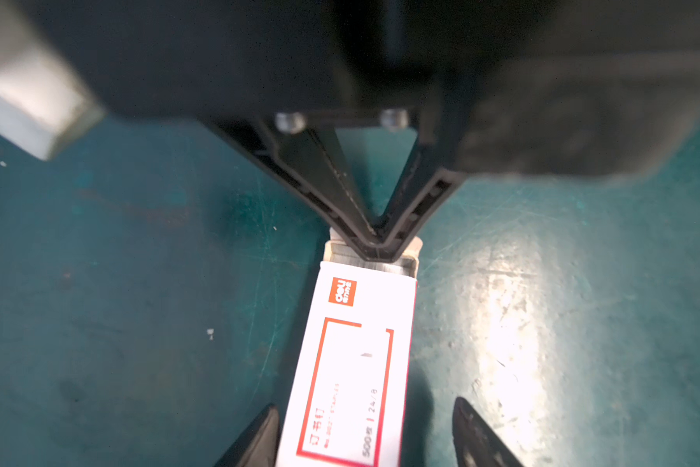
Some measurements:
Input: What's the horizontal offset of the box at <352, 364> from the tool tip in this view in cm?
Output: 0.3 centimeters to the left
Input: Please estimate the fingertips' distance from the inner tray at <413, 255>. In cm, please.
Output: 5.6 centimeters
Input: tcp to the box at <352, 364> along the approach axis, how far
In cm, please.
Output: 0.7 centimeters
